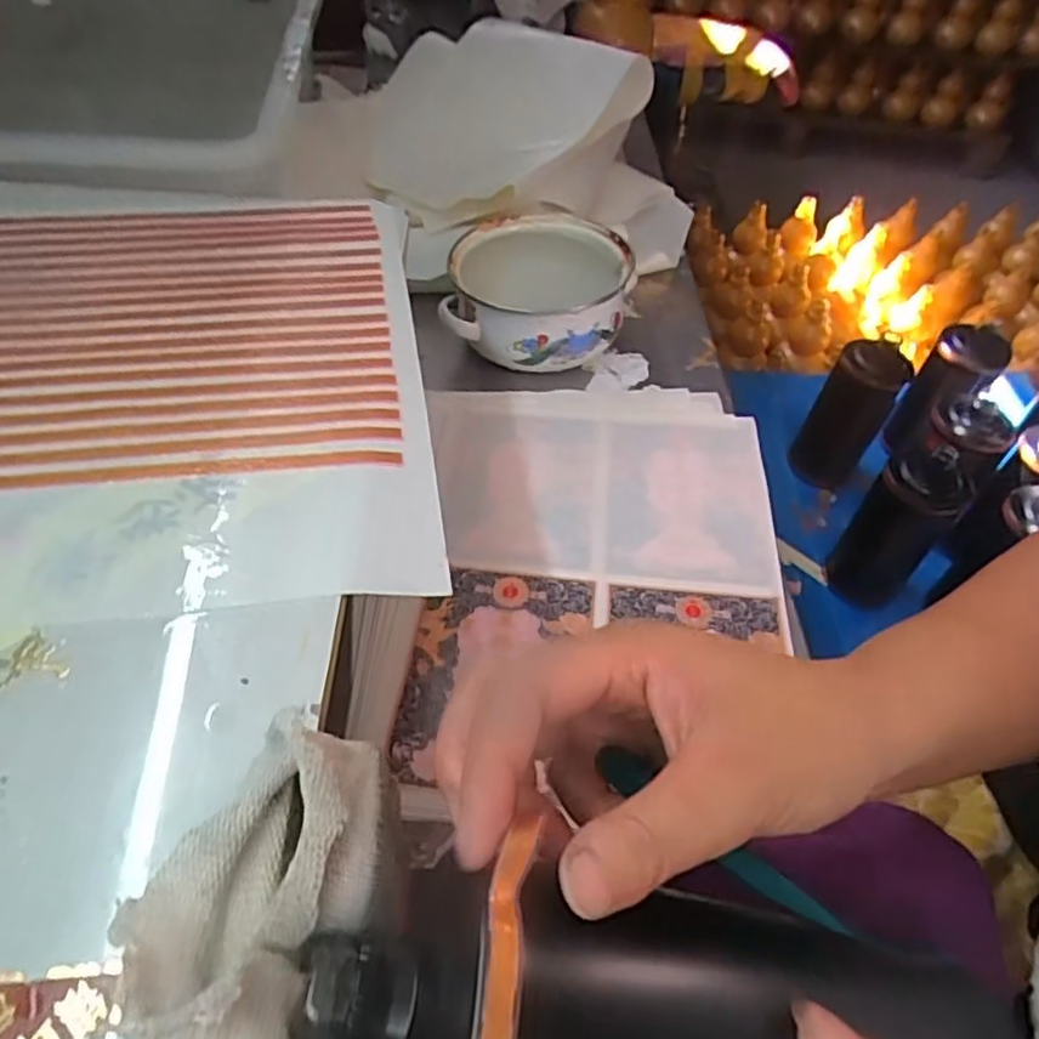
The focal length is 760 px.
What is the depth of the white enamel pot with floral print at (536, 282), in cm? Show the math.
Opposite edges: (439, 303), (626, 303)
Physical size ~ 14.7 cm
Size in the image = 626 - 439 = 187 px
Depth = focal length * physical size / size in the image = 760 * 14.7 / 187 = 59.7 cm
